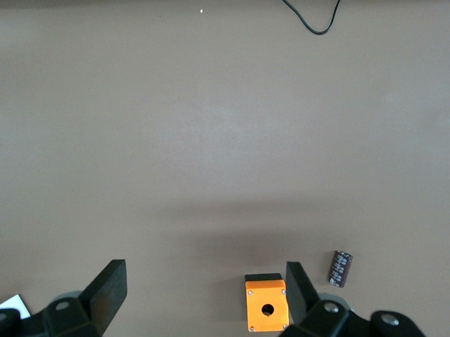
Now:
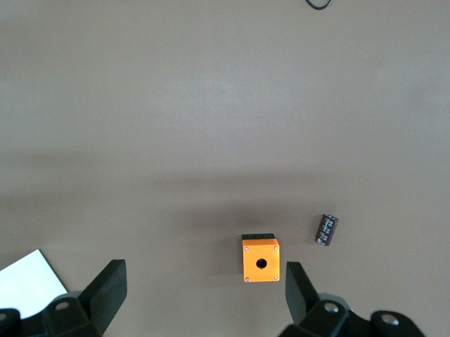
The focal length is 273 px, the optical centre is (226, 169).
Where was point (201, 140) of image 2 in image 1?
[199, 170]
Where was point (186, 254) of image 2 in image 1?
[183, 298]
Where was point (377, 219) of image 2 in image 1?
[396, 255]
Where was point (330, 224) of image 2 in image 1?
[343, 262]
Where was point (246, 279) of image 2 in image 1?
[251, 329]
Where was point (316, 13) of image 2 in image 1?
[316, 38]
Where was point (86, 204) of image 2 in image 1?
[73, 242]
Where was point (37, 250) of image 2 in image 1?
[17, 296]
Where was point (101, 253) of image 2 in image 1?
hidden
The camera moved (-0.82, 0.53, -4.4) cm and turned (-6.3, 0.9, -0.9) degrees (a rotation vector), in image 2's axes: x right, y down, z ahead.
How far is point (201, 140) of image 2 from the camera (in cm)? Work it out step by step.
Same point in image 1: (199, 170)
Lens distortion: small
Without the rotation = (199, 170) rotated by (6.3, -0.9, 0.9) degrees = (195, 139)
Disparity in x = 195 - 201 = -6 px, too small to triangulate
Estimated depth ~ 57.1 cm
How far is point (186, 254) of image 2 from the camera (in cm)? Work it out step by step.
Same point in image 1: (183, 298)
Lens distortion: small
Without the rotation = (183, 298) rotated by (6.3, -0.9, 0.9) degrees = (179, 263)
Disparity in y = 263 - 254 = 9 px, too small to triangulate
Estimated depth ~ 60.8 cm
